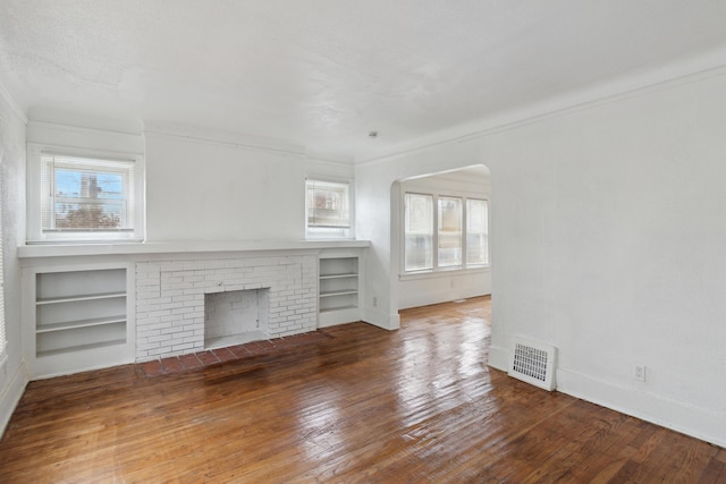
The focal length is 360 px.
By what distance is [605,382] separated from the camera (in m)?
3.08

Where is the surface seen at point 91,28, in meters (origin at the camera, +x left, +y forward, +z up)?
(1.65, 2.18, 1.29)

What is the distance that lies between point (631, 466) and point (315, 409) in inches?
87.1

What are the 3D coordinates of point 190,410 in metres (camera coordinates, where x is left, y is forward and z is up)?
(1.43, 2.98, -1.40)

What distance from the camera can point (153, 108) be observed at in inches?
143

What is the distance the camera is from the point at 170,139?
13.8 ft

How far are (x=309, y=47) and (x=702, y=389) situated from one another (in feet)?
12.1

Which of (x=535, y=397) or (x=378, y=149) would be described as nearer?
(x=535, y=397)

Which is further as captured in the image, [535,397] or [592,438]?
[535,397]

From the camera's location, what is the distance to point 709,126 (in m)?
2.55

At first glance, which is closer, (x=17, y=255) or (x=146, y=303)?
(x=17, y=255)

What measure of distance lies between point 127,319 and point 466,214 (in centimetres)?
629

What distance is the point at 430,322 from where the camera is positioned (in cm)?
580

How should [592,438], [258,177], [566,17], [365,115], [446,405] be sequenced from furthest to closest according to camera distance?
[258,177]
[365,115]
[446,405]
[592,438]
[566,17]

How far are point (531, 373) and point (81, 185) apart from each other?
5.10m

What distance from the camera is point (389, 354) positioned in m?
4.34

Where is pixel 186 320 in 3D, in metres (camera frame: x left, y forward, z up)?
(2.11, 4.30, -0.94)

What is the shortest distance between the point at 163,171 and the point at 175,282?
4.28ft

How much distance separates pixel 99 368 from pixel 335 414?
2.73 metres

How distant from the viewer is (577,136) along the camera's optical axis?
3.24 metres

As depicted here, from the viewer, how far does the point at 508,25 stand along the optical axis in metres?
2.14

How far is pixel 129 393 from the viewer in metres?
3.28

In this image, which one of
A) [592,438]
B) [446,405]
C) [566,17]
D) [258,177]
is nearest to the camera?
[566,17]
